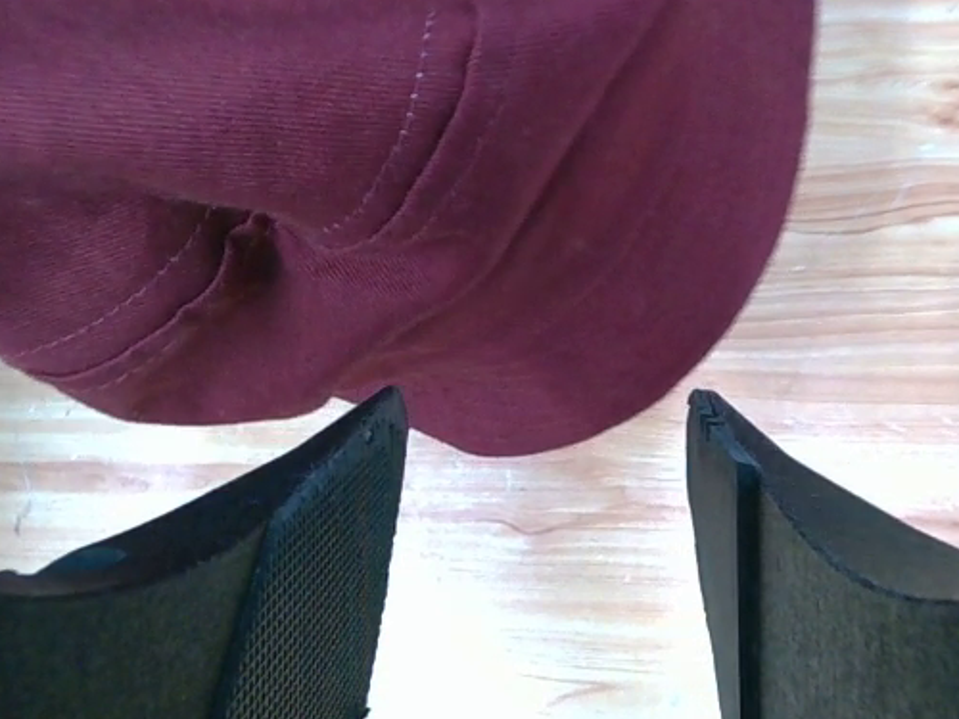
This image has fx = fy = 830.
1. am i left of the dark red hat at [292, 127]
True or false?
false
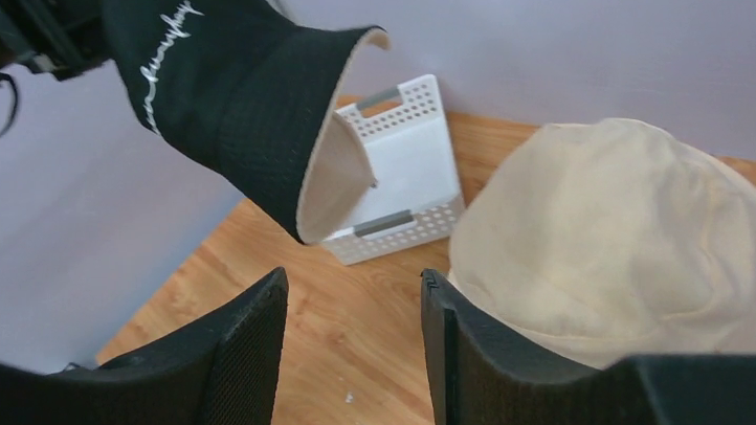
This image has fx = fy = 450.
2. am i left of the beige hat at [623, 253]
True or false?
true
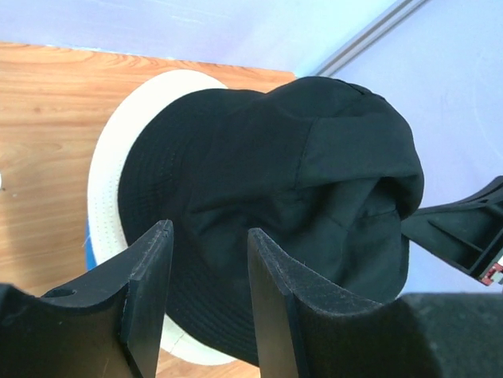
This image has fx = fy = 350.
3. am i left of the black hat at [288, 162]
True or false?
true
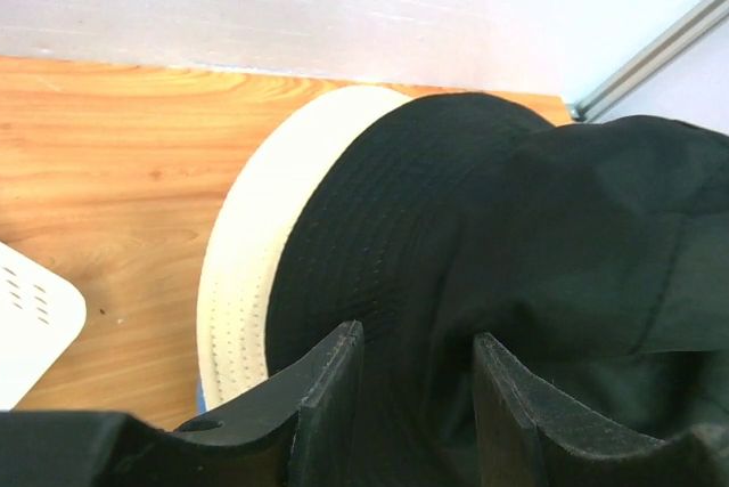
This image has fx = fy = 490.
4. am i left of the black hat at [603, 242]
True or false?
true
